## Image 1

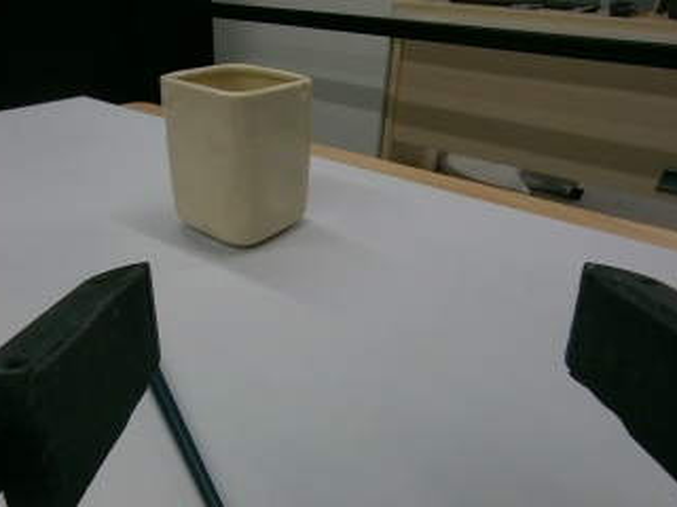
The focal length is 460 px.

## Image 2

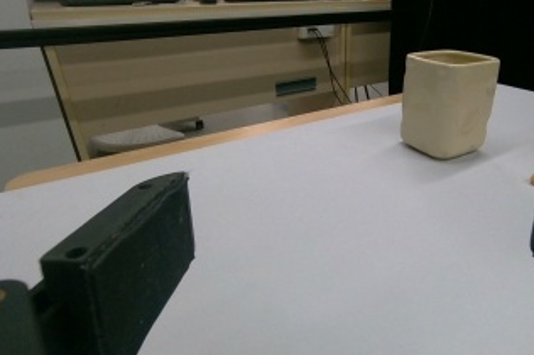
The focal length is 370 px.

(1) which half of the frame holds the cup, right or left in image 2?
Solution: Right.
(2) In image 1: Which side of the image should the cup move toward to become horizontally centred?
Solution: Right.
